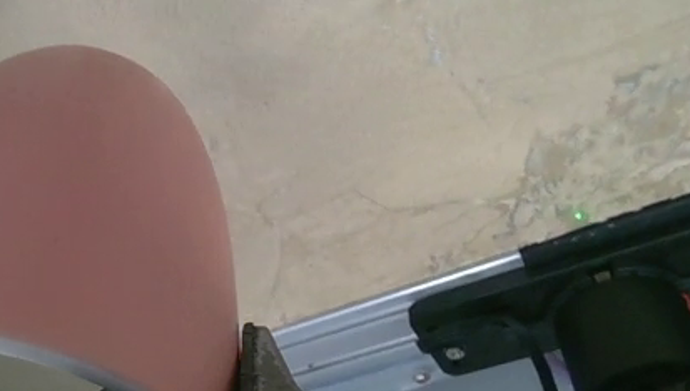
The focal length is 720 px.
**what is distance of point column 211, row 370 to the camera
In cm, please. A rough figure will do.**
Estimated at 11 centimetres.

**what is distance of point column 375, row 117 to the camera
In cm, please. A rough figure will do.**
Estimated at 31 centimetres.

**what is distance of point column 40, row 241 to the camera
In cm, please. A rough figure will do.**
Estimated at 10 centimetres.

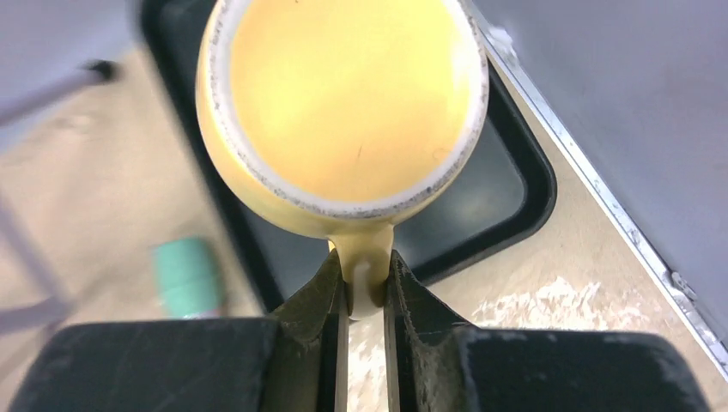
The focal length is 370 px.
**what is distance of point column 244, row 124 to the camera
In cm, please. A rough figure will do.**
Estimated at 8 centimetres.

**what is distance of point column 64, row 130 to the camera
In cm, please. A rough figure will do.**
Estimated at 36 centimetres.

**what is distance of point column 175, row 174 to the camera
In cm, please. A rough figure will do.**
Estimated at 34 centimetres.

